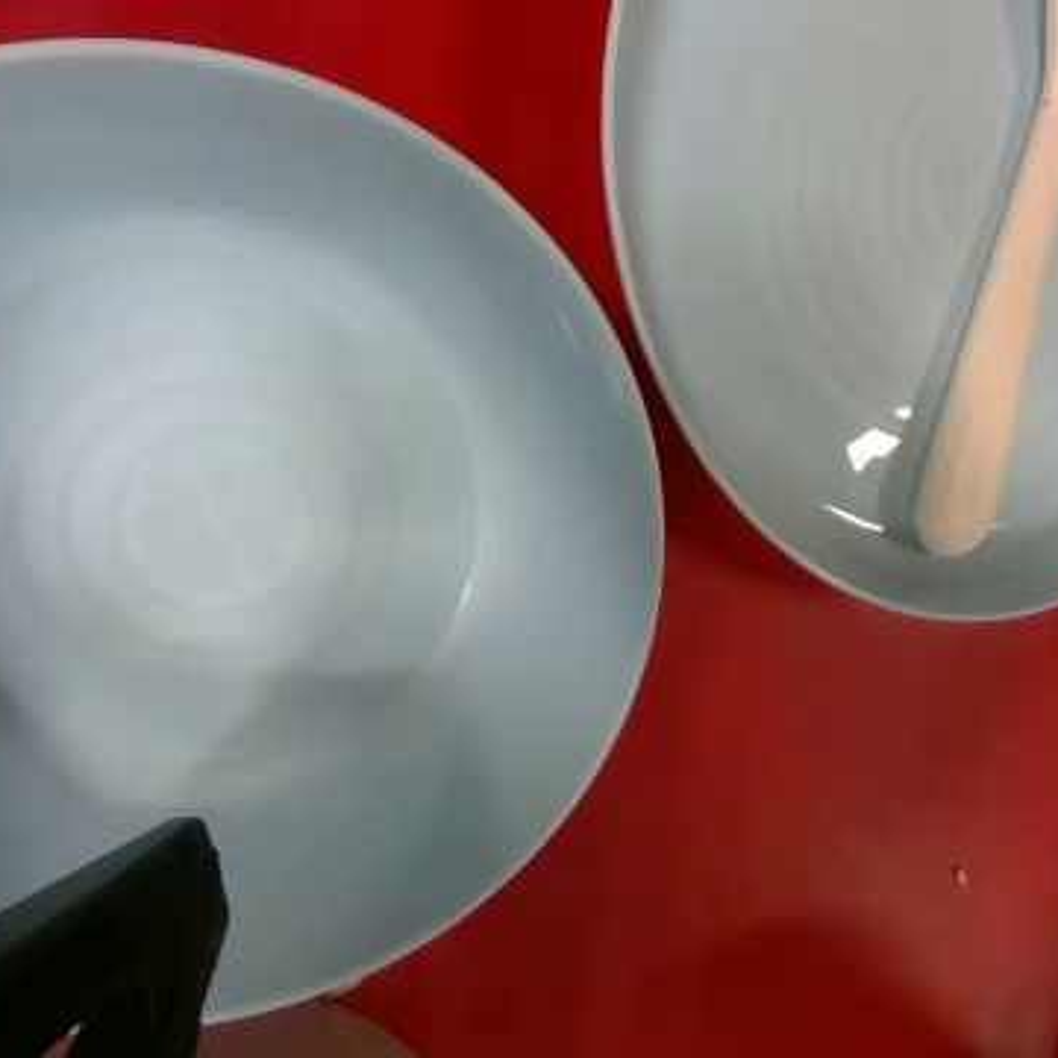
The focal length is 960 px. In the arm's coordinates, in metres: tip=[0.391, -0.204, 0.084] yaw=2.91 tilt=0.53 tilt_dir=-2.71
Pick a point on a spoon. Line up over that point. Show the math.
Spoon: pixel (950, 501)
Going straight down, the gripper lands at: (485, 681)
Error right in the image ~ 0.108 m
Error up in the image ~ 0.025 m
Image right, in the arm's axes = (cos(yaw), sin(yaw)) = (cos(2.91), sin(2.91)) = (-0.973, 0.230)
Image up, in the arm's axes = (-sin(yaw), cos(yaw)) = (-0.230, -0.973)
Move = error right * image right + error up * image up = 0.108 * (-0.973, 0.230) + 0.025 * (-0.230, -0.973) = (-0.111, 0.001) m
Target = tip + move = (0.391, -0.204) + (-0.111, 0.001) = (0.280, -0.203) m
Distance to move = sqrt((-0.111)**2 + 0.001**2) = 0.111 m
Already lined up (within 0.02 m)? 0.111 >= 0.02, so no
